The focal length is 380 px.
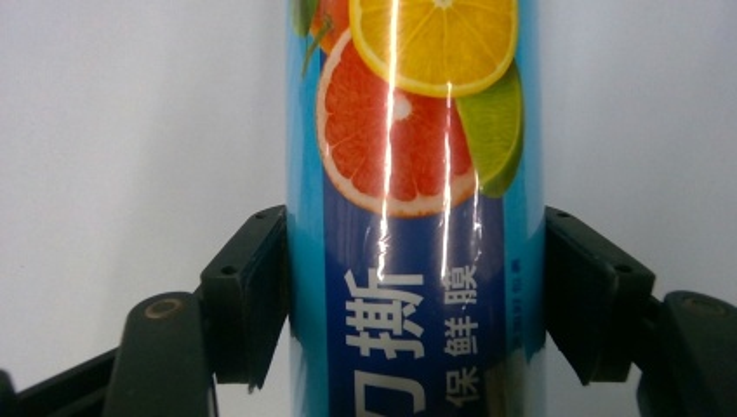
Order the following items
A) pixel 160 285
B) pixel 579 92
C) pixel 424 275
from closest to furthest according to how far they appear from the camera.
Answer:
pixel 424 275, pixel 579 92, pixel 160 285

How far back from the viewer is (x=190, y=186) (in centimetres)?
14.2

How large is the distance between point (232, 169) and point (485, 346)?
10.8 centimetres

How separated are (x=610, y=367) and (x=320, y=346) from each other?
54 mm

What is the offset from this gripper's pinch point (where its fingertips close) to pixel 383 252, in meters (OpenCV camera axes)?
(-0.007, 0.000, -0.048)

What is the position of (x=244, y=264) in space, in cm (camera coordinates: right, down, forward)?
(-2.2, 1.0, 6.8)

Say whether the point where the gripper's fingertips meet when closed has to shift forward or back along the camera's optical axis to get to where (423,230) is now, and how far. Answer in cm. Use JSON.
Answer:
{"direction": "back", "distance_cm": 4.9}

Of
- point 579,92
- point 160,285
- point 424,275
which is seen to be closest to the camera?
point 424,275

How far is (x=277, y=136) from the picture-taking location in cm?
13.4

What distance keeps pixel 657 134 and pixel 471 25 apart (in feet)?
0.25

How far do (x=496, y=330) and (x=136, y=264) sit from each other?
141 mm

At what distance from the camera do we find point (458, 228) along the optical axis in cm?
6.4

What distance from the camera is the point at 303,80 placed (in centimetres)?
6.6

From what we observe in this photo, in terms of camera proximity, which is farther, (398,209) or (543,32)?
(543,32)

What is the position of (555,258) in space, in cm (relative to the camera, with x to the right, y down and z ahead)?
(4.0, 1.0, 8.0)

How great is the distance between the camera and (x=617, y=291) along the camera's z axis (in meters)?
0.06

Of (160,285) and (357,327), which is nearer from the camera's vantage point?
(357,327)

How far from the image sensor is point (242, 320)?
66 millimetres

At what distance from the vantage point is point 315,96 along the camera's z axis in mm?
70

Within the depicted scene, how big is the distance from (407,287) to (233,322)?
3.1 cm

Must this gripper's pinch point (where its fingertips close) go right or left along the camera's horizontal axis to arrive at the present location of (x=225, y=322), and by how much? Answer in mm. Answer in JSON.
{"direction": "left", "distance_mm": 35}

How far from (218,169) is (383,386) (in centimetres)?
10.4

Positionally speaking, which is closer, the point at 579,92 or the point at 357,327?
the point at 357,327

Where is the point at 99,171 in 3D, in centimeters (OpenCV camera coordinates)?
(-10.8, -1.5, 15.1)

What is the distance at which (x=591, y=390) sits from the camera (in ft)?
0.36

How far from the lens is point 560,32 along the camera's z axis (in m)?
0.11

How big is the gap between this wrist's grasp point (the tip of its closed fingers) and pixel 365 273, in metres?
0.05
